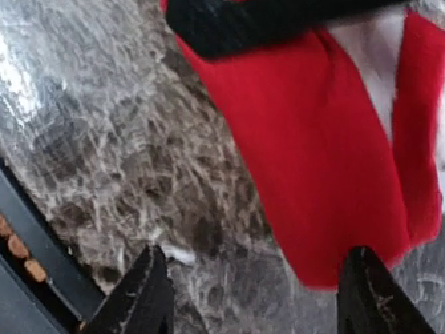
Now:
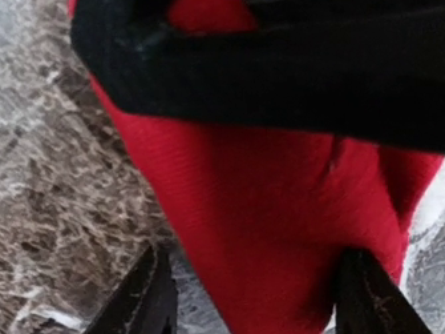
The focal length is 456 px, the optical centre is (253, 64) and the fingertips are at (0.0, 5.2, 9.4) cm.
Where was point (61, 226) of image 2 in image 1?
[176, 172]
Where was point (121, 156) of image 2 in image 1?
[216, 111]
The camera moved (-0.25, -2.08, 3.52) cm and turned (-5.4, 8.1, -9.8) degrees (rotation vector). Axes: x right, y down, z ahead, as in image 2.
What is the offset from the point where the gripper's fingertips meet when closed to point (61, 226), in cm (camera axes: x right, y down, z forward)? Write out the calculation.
Match in image 1: (176, 172)
Lens distortion: too large to triangulate
Depth ≈ 8.5 cm
Right of the camera ≈ -4.0 cm
Down from the camera ≈ 3.4 cm
From the fingertips = (right, down, depth) − fingertips = (-4.0, 3.4, 8.5) − (0.0, 5.2, 9.4) = (-4.0, -1.8, -0.9) cm
Would the fingertips close on that exact spot? no
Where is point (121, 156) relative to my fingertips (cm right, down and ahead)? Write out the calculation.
Match in image 1: (216, 111)
Lens distortion: small
Corrected for the turn = (216, 111) rotated by (5.4, -8.1, 9.8) degrees = (147, 56)
Parallax in y = 56 − 156 = -100 px
Pixels from centre = 56 − 64 = -8 px
Depth = (focal length × move down − pixels from centre × move ahead) ÷ parallax = (456 × (-2.08) − (-8) × 3.52) ÷ (-100) = (-948.48 − (-28.16)) ÷ (-100) = -920.32 ÷ (-100) = 9.2 cm
Right of the camera = (x − centre x) × depth ÷ focal length = (121 − 253) × 9.2 ÷ 456 = -2.7 cm
Down from the camera = (y − centre y) × depth ÷ focal length = (156 − 64) × 9.2 ÷ 456 = 1.9 cm
From the fingertips = (right, down, depth) − fingertips = (-2.7, 1.9, 9.2) − (0.0, 5.2, 9.4) = (-2.7, -3.3, -0.2) cm
Would the fingertips close on that exact spot? no
